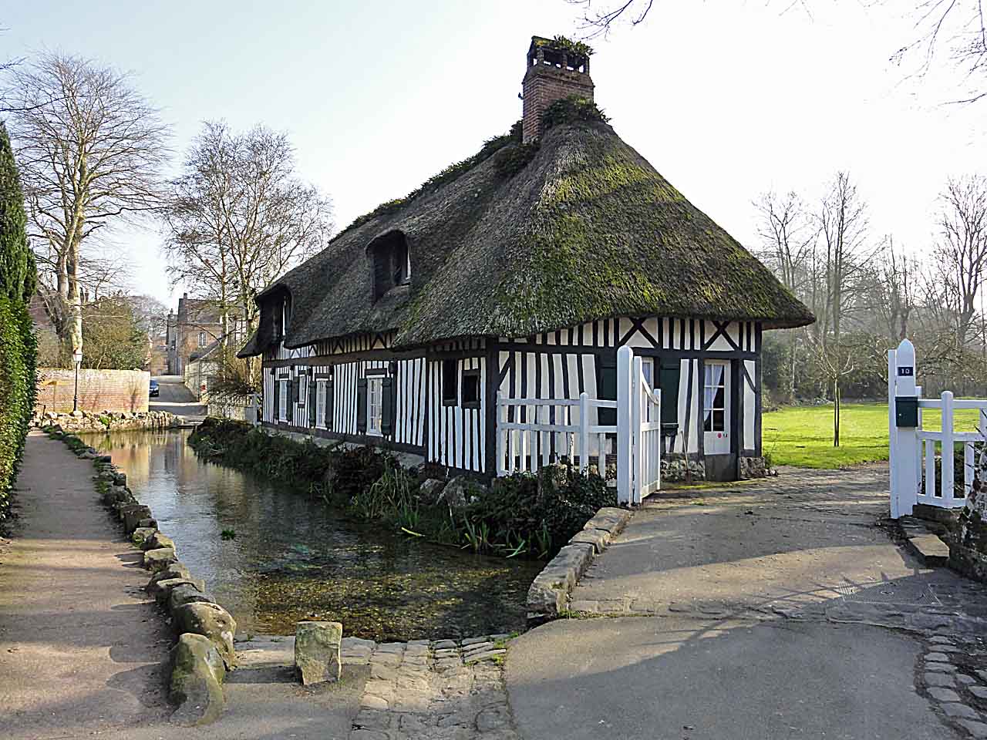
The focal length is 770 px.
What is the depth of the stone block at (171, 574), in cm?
620.3
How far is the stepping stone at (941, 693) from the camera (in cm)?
365.6
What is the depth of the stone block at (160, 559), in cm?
685.2
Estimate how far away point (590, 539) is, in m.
6.828
